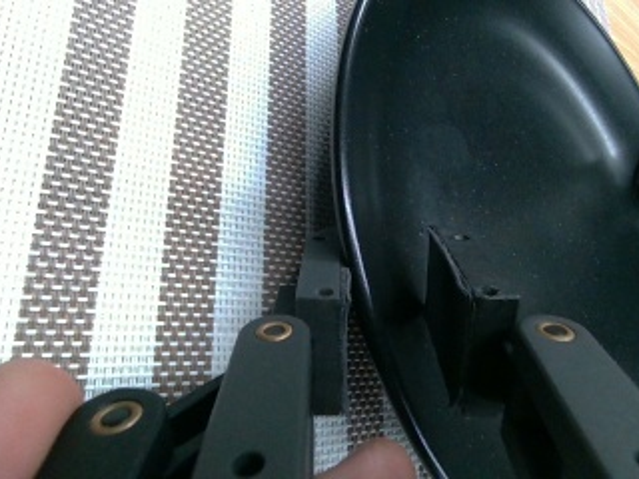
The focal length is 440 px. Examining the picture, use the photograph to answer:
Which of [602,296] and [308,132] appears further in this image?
[602,296]

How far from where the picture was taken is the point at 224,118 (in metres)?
0.108

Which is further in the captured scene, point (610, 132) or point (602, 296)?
point (610, 132)

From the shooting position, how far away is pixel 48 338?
8.0 centimetres

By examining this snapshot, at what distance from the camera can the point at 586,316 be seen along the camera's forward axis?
16.2 centimetres

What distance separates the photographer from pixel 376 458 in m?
0.069

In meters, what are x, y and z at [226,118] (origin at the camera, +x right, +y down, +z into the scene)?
(-0.023, -0.030, 0.108)

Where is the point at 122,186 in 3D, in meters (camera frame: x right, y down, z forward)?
(-0.040, -0.011, 0.092)

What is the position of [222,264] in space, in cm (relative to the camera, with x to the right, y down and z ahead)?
(-2.2, 0.6, 9.9)

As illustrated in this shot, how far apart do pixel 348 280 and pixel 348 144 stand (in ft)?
0.089

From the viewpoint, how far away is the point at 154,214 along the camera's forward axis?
0.094 metres

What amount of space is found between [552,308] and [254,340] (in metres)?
0.129

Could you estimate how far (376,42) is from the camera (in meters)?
0.101

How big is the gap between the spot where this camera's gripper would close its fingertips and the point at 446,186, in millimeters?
36

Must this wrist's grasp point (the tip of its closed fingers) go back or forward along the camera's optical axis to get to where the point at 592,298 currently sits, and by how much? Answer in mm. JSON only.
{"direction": "forward", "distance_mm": 55}

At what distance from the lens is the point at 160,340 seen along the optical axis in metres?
0.089

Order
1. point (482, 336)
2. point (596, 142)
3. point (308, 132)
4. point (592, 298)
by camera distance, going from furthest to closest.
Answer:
1. point (596, 142)
2. point (592, 298)
3. point (308, 132)
4. point (482, 336)

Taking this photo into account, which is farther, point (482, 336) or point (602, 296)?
point (602, 296)

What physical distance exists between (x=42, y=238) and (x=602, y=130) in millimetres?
222

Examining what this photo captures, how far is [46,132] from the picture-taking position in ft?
0.287

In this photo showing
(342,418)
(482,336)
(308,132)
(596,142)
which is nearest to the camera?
(482,336)

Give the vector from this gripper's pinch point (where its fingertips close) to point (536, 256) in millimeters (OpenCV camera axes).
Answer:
(64, -1, 45)

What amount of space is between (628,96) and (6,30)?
0.231m

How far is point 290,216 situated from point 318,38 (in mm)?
58

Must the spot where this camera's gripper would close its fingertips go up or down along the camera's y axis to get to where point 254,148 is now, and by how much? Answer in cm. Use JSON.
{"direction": "up", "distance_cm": 3.0}

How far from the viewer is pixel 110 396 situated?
62mm
